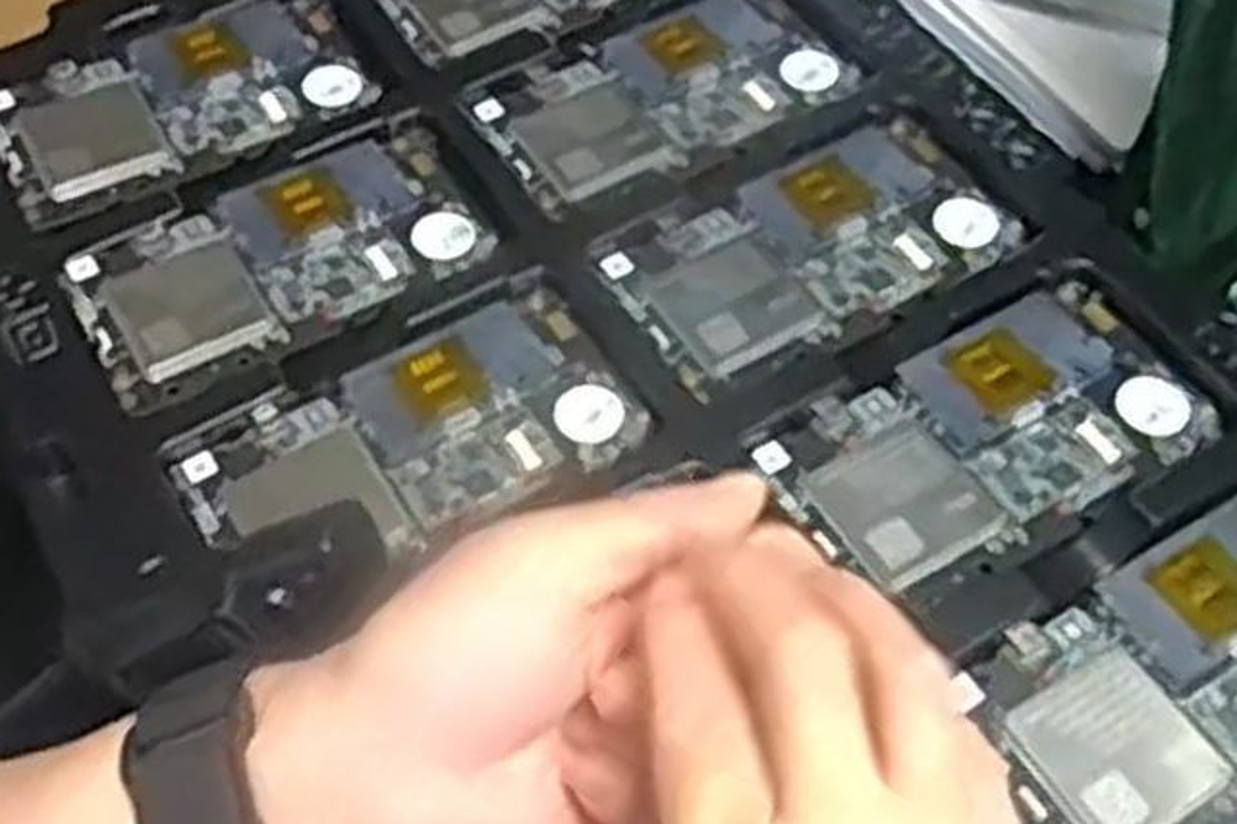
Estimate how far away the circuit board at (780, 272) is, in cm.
47.4
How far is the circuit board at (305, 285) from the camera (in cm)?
47.1
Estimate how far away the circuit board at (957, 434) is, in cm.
42.9
